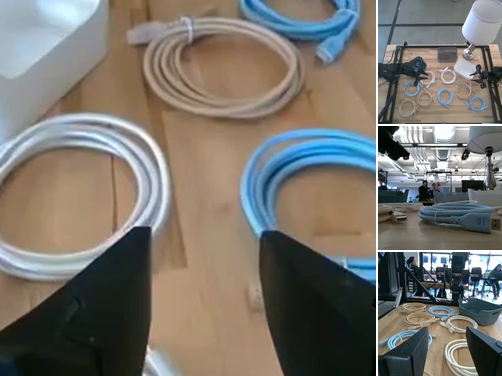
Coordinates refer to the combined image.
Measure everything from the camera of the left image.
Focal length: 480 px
- delta depth the surface at [0, 181] vs the surface at [22, 264]?
A) 2.4 centimeters
B) 5.1 centimeters
- B) 5.1 centimeters
- the depth at the light blue coil at [345, 204]?
A) 34.8 centimeters
B) 18.7 centimeters
- A) 34.8 centimeters
- Looking at this photo, what's the depth of the surface at [84, 40]?
A) 42.2 centimeters
B) 20.2 centimeters
- A) 42.2 centimeters
- Need depth of the surface at [122, 43] from the camera.
A) 48.1 centimeters
B) 148.5 centimeters
C) 84.5 centimeters
- A) 48.1 centimeters
- Does the surface at [141, 176] lie farther from the camera than the surface at [243, 61]?
A) Yes
B) No
- B) No
- Measure the straight-line distance from the surface at [141, 176] to the light blue coil at [345, 204].
A) 9.6 centimeters
B) 22.8 centimeters
C) 14.8 centimeters
- C) 14.8 centimeters
- How much distance separates the camera from the surface at [60, 234]?
A) 32.6 centimeters
B) 57.3 centimeters
- A) 32.6 centimeters
- What's the length of the vector from the surface at [84, 40] to the surface at [243, 61]?
A) 15.3 centimeters
B) 32.1 centimeters
- A) 15.3 centimeters
